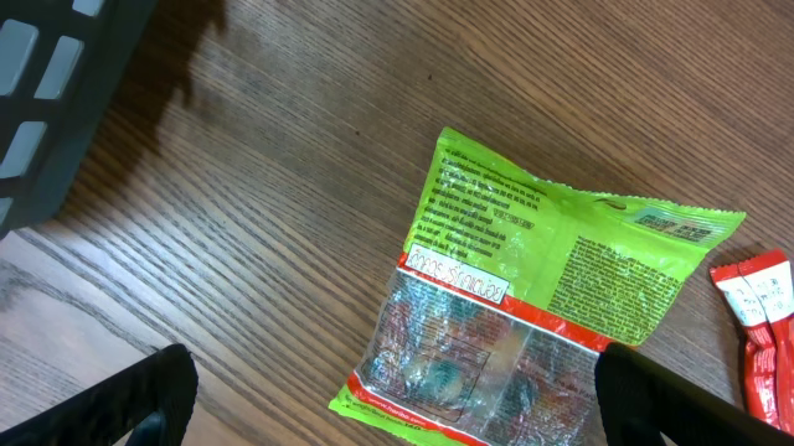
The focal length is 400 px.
side-to-side offset of the red packet at 764,270 from fingertips
Answer in millimeters. Use signs: + is right. -> 187
How far in front of the tool tip does the red packet at 764,270 sit along the gripper's pointing direction, ignoring sideways offset? Answer in millimeters. -> 101
